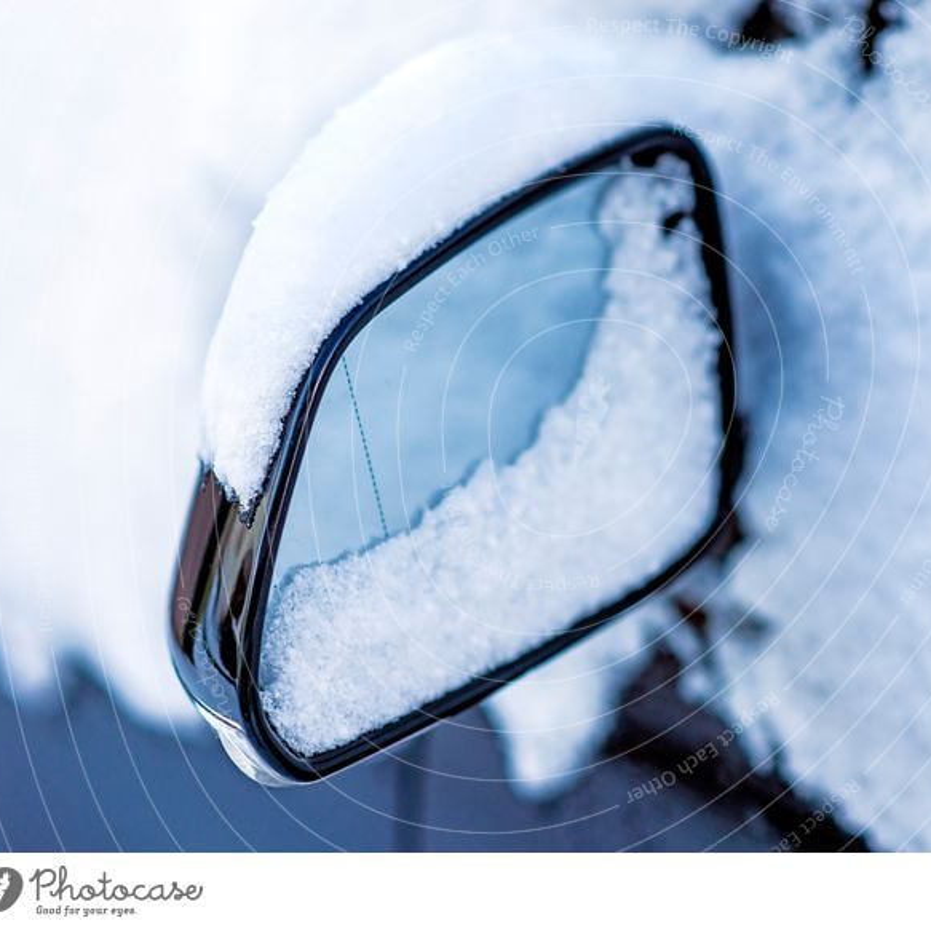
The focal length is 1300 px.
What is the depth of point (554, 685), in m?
0.372
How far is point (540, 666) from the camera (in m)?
0.371
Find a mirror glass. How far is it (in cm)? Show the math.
Pixel: (500, 459)
Edges: (285, 736), (692, 190)
Size in pixels = √((692 − 285)² + (736 − 190)²) = 681 px
Actual size ≈ 19.0 cm
Distance = focal length × actual size / size in pixels = 1300 × 19.0 / 681 = 36.3 cm
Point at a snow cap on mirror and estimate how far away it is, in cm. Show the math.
Pixel: (419, 200)
Edges: (203, 387), (692, 42)
Size in pixels = √((692 − 203)² + (387 − 42)²) = 598 px
Actual size ≈ 16.1 cm
Distance = focal length × actual size / size in pixels = 1300 × 16.1 / 598 = 35.0 cm
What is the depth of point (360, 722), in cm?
35.9
